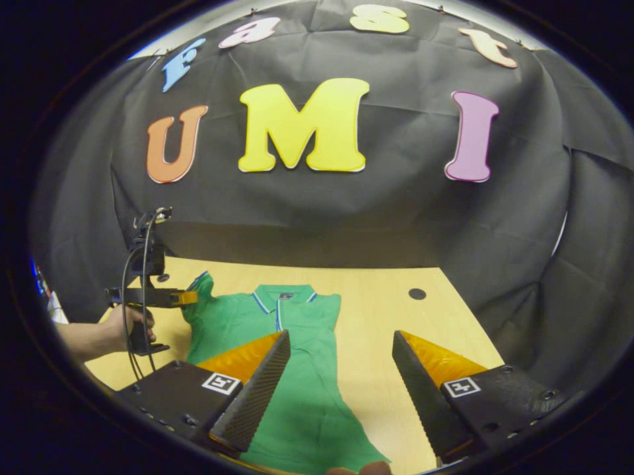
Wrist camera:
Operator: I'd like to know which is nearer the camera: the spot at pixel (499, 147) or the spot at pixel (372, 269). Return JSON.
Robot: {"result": "spot at pixel (499, 147)"}
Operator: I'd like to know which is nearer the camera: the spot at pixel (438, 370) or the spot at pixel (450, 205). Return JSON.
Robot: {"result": "spot at pixel (438, 370)"}
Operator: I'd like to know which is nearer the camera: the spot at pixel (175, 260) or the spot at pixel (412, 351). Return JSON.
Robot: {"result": "spot at pixel (412, 351)"}
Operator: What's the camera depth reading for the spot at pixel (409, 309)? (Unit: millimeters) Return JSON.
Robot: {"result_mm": 485}
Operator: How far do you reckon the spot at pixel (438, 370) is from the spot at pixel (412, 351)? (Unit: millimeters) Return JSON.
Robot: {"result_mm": 27}
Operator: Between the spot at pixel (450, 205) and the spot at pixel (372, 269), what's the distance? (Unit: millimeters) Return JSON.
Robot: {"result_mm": 346}
